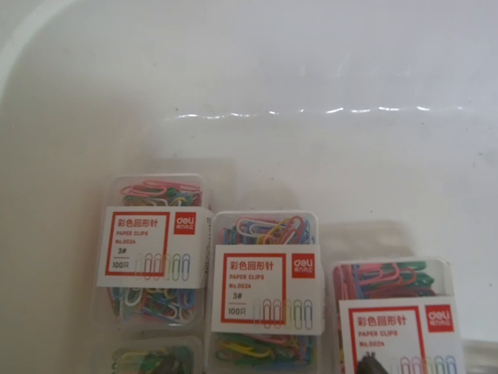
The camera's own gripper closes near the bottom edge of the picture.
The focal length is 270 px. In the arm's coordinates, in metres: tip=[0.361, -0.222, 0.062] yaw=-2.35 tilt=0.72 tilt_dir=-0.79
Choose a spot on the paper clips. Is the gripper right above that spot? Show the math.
Paper clips: pixel (264, 295)
Where the gripper would land: (270, 357)
Error right in the picture ≈ -0.003 m
Error up in the picture ≈ 0.023 m
Picture right, in the arm's axes = (cos(yaw), sin(yaw)) = (cos(-2.35), sin(-2.35)) = (-0.703, -0.711)
Picture up, in the arm's axes = (-sin(yaw), cos(yaw)) = (0.711, -0.703)
Move = error right × picture right + error up × picture up = -0.003 × (-0.703, -0.711) + 0.023 × (0.711, -0.703) = (0.018, -0.014) m
Target = tip + move = (0.361, -0.222) + (0.018, -0.014) = (0.379, -0.236) m
Distance to move = √(0.018² + (-0.014)²) = 0.023 m
Lined up (within 0.02 m)? 0.023 ≥ 0.02, so no
